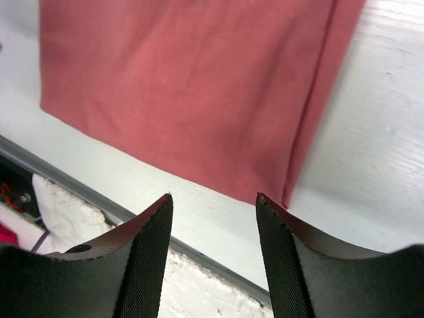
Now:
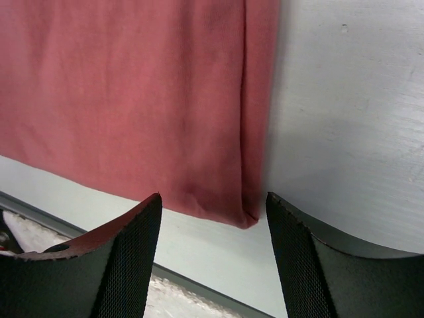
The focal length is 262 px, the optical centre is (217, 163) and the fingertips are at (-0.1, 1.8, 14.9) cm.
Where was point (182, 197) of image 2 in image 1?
[229, 182]
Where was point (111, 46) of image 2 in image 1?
[202, 51]
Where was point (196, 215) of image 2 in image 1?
[239, 198]
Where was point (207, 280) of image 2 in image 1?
[224, 259]
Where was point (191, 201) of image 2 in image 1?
[235, 186]
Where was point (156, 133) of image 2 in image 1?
[220, 126]
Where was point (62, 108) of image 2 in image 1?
[141, 91]
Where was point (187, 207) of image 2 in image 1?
[231, 190]
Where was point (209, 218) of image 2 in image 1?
[249, 202]
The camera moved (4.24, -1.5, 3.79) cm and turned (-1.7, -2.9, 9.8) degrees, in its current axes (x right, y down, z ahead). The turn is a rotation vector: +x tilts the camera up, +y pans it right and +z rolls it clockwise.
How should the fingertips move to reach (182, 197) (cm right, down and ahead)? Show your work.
In image 1: (229, 182)
Lens distortion: small
With the camera's turn undone = (229, 182) rotated by (1.7, 2.9, -9.8) degrees = (245, 171)
Disparity in x = 245 - 182 = 63 px
Pixels from centre = 245 - 217 = 28 px
Depth = (focal length * move right - pixels from centre * move ahead) / disparity = (262 * 4.24 - 28 * 3.79) / 63 = (1110.88 - 106.12) / 63 = 1004.76 / 63 = 15.9 cm
Right of the camera = (x - centre x) * depth / focal length = (182 - 217) * 15.9 / 262 = -2.1 cm
Down from the camera = (y - centre y) * depth / focal length = (197 - 163) * 15.9 / 262 = 2.1 cm
Offset = (right, down, depth) - fingertips = (-2.1, 2.1, 15.9) - (-0.1, 1.8, 14.9) = (-2.0, 0.3, 1.0) cm
Between the fingers? yes
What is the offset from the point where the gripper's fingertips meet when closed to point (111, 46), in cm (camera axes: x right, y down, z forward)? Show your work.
In image 1: (202, 51)
Lens distortion: small
With the camera's turn undone = (202, 51) rotated by (1.7, 2.9, -9.8) degrees = (195, 45)
Disparity in x = 195 - 111 = 84 px
Pixels from centre = 195 - 217 = -22 px
Depth = (focal length * move right - pixels from centre * move ahead) / disparity = (262 * 4.24 - (-22) * 3.79) / 84 = (1110.88 - (-83.38)) / 84 = 1194.26 / 84 = 14.2 cm
Right of the camera = (x - centre x) * depth / focal length = (111 - 217) * 14.2 / 262 = -5.7 cm
Down from the camera = (y - centre y) * depth / focal length = (46 - 163) * 14.2 / 262 = -6.3 cm
Offset = (right, down, depth) - fingertips = (-5.7, -6.3, 14.2) - (-0.1, 1.8, 14.9) = (-5.6, -8.1, -0.7) cm
Between the fingers? no
